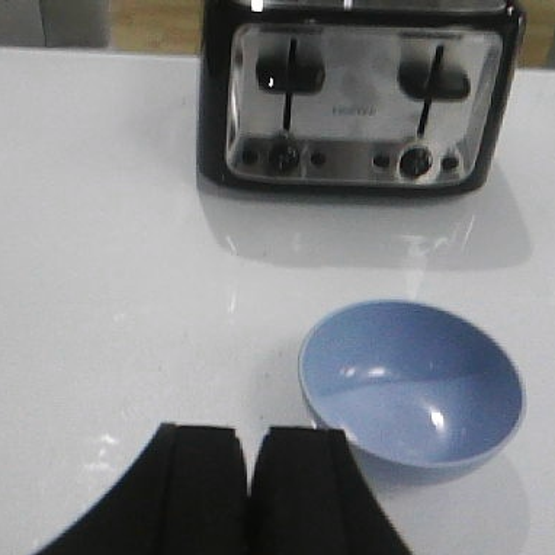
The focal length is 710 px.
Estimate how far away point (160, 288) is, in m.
0.556
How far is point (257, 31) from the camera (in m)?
0.547
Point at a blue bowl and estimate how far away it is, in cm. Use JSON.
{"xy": [420, 388], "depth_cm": 48.2}
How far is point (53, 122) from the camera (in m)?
0.729
